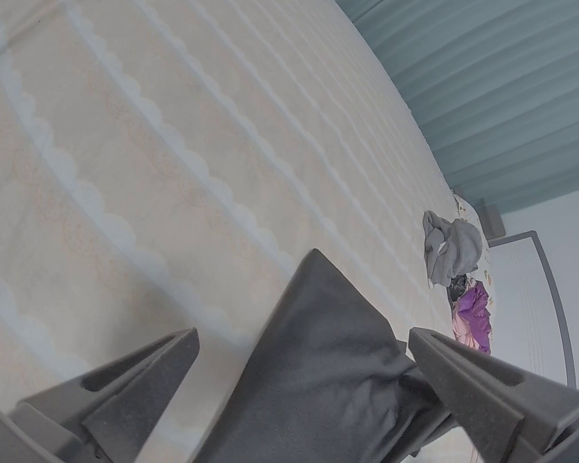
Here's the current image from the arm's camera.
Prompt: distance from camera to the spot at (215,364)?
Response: The spot at (215,364) sits about 14.1 cm away.

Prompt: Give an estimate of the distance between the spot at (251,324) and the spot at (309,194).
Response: I'd say 15.0 cm.

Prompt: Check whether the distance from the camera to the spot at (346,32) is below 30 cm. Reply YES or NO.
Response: NO

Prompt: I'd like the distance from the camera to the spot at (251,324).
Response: Around 16.7 cm.

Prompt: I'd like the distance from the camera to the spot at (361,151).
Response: Close to 37.8 cm.

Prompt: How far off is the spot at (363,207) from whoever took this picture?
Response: 32.9 cm, roughly.

